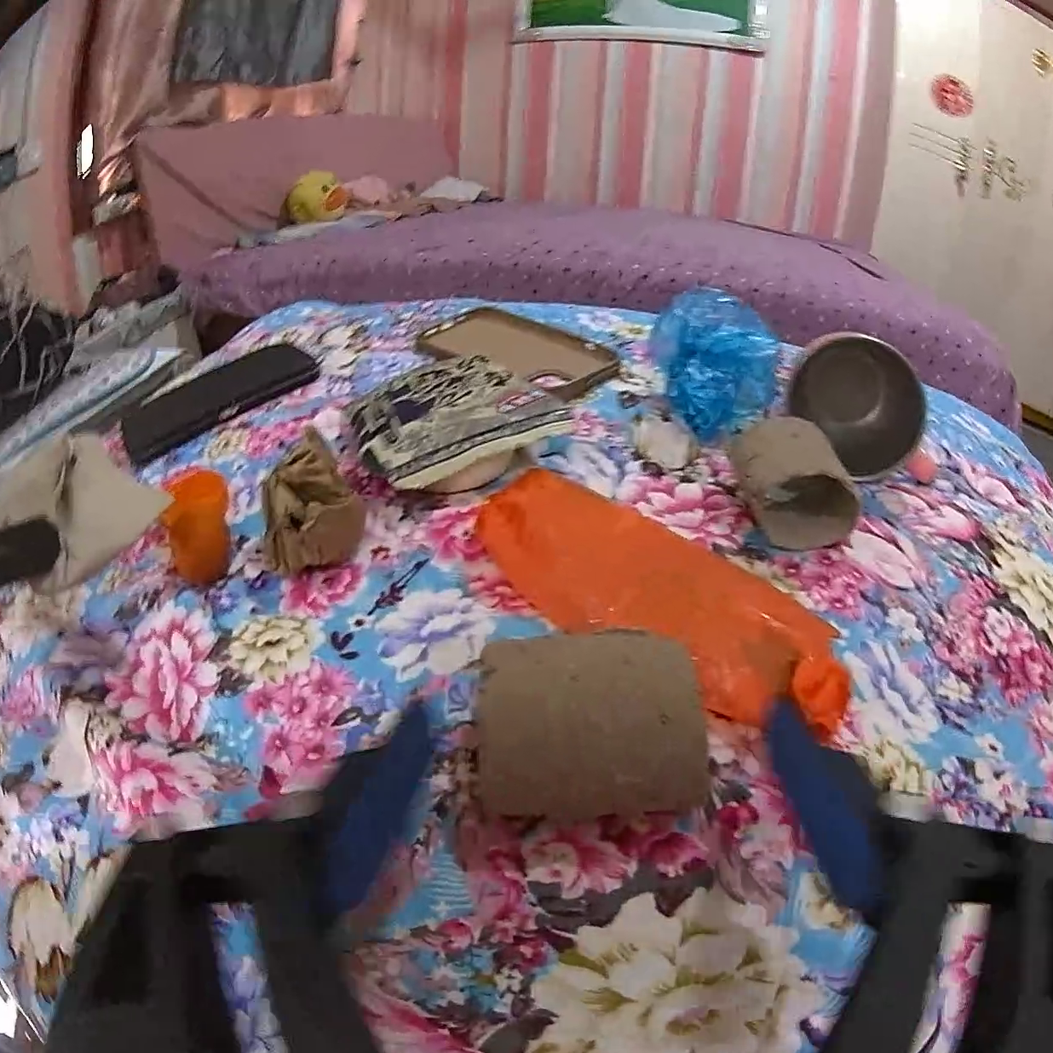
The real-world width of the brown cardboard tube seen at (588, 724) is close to five centimetres.
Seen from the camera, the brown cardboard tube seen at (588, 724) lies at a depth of twelve centimetres.
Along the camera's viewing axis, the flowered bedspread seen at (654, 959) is nine centimetres out.
